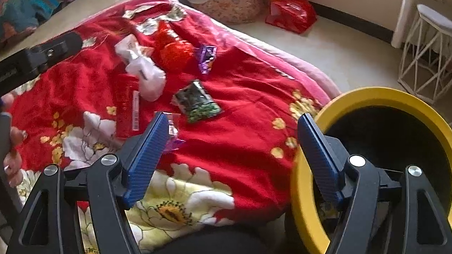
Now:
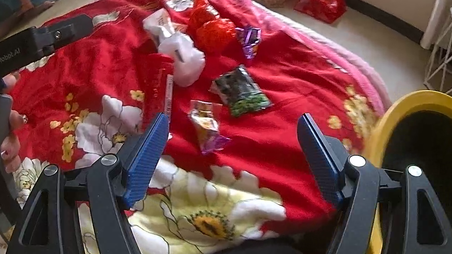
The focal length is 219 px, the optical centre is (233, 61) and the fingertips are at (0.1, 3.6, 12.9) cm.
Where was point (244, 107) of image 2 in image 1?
[198, 115]
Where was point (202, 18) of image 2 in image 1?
[164, 41]
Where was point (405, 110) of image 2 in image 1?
[343, 107]
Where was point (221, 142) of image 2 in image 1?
[176, 144]
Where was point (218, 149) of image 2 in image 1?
[174, 149]
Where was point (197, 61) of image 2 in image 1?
[158, 78]
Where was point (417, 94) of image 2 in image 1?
[359, 91]
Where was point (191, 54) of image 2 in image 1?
[153, 73]
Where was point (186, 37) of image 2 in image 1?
[148, 59]
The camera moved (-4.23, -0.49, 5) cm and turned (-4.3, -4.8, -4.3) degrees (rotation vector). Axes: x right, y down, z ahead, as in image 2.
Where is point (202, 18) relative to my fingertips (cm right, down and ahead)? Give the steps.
In image 1: (164, 41)
Lens distortion: too large to triangulate
Depth by eye ≈ 35.7 cm
Right of the camera ≈ -5.2 cm
Down from the camera ≈ -7.1 cm
From the fingertips = (right, down, depth) - fingertips = (-5.2, -7.1, 35.7) - (0.1, 3.6, 12.9) = (-5.3, -10.7, 22.8) cm
Is that point where the fingertips would close? no
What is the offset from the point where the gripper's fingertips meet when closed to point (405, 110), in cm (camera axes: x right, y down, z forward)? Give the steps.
In image 1: (343, 107)
Lens distortion: too large to triangulate
Depth by eye ≈ 19.7 cm
Right of the camera ≈ 20.6 cm
Down from the camera ≈ 5.9 cm
From the fingertips = (right, down, depth) - fingertips = (20.6, 5.9, 19.7) - (0.1, 3.6, 12.9) = (20.5, 2.3, 6.8) cm
Is that point where the fingertips would close? no
